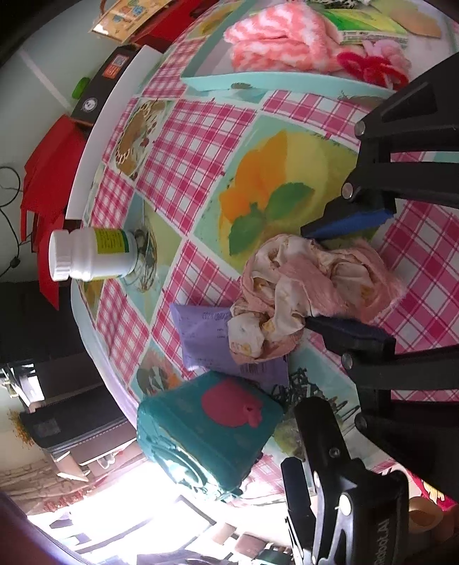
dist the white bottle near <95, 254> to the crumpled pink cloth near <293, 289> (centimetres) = 19.1
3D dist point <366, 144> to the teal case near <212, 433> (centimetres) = 16.0
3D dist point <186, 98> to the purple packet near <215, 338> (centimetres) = 24.9
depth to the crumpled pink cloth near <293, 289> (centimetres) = 10.6
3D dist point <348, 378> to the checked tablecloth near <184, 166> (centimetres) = 21.9
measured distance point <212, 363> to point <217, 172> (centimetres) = 15.0
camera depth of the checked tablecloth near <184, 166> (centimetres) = 17.7
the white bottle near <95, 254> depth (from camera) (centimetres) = 17.7
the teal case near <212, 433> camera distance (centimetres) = 9.8
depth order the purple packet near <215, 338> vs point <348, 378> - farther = purple packet near <215, 338>
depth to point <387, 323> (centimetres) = 10.8
